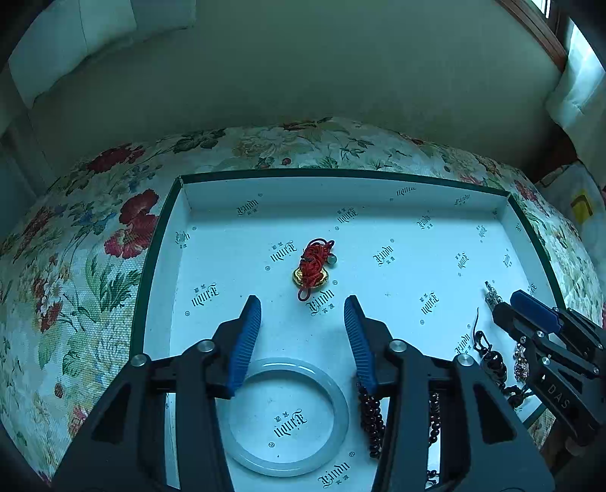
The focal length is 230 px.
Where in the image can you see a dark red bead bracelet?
[373, 416]

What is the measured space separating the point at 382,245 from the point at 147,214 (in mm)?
213

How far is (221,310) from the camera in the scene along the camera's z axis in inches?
5.15

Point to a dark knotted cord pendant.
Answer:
(492, 363)

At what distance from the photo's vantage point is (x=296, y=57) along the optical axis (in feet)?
0.82

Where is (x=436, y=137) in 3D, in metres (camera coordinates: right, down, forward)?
(0.267, -0.213, 0.375)

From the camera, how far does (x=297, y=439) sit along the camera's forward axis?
0.09 meters

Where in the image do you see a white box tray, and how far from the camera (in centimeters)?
(212, 235), 16.1 centimeters

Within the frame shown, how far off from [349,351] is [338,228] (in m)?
0.09

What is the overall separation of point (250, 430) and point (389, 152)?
0.29 metres

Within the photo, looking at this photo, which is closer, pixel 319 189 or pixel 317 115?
pixel 319 189

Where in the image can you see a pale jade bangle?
[286,413]

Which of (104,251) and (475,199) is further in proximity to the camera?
(475,199)

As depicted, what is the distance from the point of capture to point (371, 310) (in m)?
0.14

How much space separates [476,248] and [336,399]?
180 millimetres

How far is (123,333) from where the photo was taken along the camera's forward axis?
0.11 m

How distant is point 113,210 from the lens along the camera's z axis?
19.0cm

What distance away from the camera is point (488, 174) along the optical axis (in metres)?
0.30

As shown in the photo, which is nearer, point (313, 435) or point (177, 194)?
point (313, 435)

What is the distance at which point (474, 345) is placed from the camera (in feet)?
0.41

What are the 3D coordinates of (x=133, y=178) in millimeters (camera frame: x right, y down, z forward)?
(-207, -81, 222)
